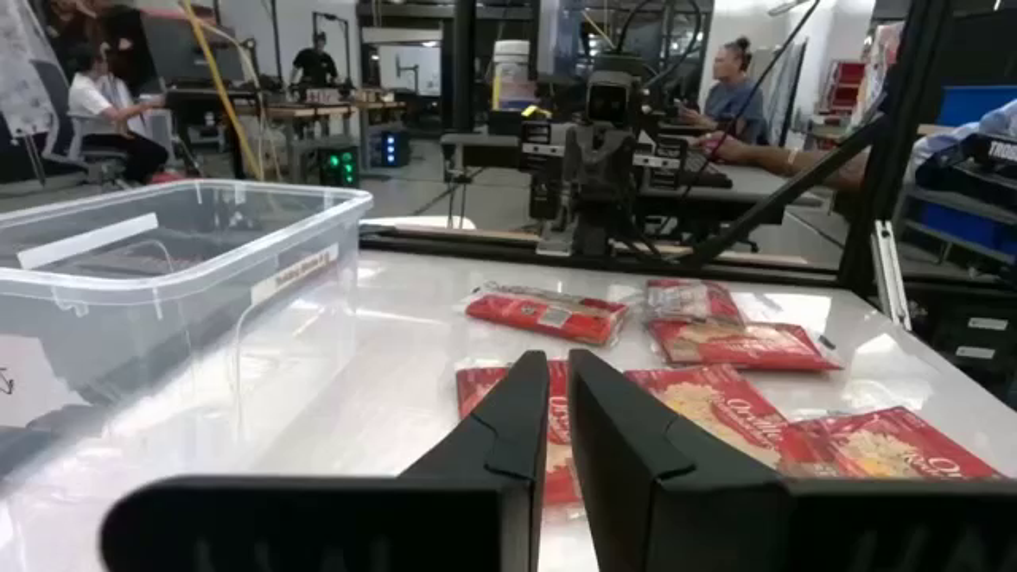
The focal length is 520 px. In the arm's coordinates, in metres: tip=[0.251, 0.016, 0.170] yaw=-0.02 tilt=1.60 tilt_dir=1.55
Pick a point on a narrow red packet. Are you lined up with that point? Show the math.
Narrow red packet: at (479, 378)
Where the gripper would land if lowered straight down: below the image
Gap right in the image ≈ -0.035 m
Gap up in the image ≈ 0.290 m
Image right, in the arm's axes = (cos(yaw), sin(yaw)) = (cos(-0.02), sin(-0.02)) = (1.000, -0.020)
Image up, in the arm's axes = (-sin(yaw), cos(yaw)) = (0.020, 1.000)
Move = gap right × image right + gap up × image up = -0.035 × (1.000, -0.020) + 0.290 × (0.020, 1.000) = (-0.029, 0.291) m
New position = tip + move = (0.251, 0.016) + (-0.029, 0.291) = (0.222, 0.307) m
Distance to move = √((-0.029)² + 0.291²) = 0.292 m
Lined up (within 0.02 m)? 0.292 ≥ 0.02, so no
